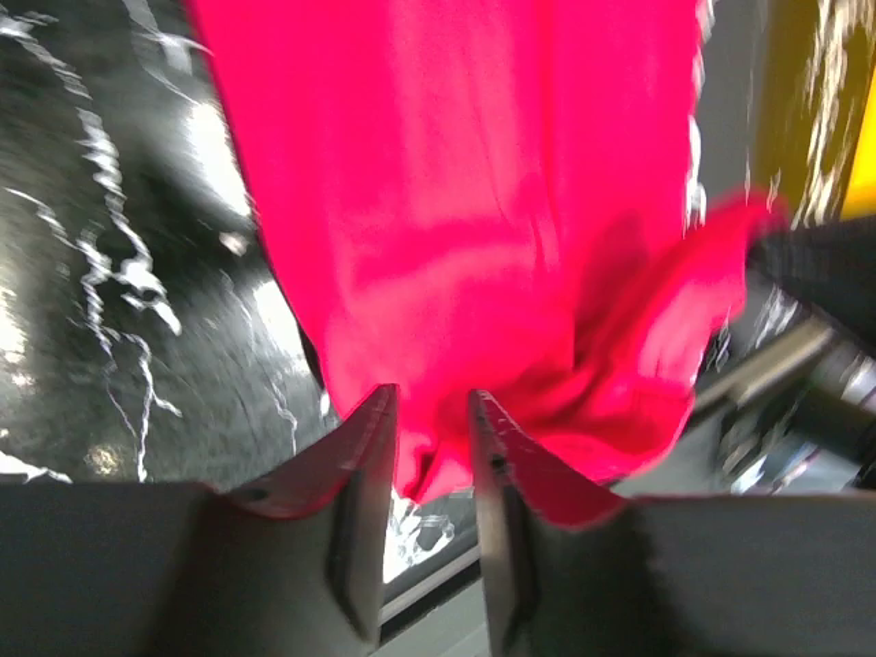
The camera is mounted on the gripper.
the red cloth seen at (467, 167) side-to-side offset from the gripper axis: 1.2 centimeters right.
fingertips to the red cloth along approach axis: 10.7 centimeters.
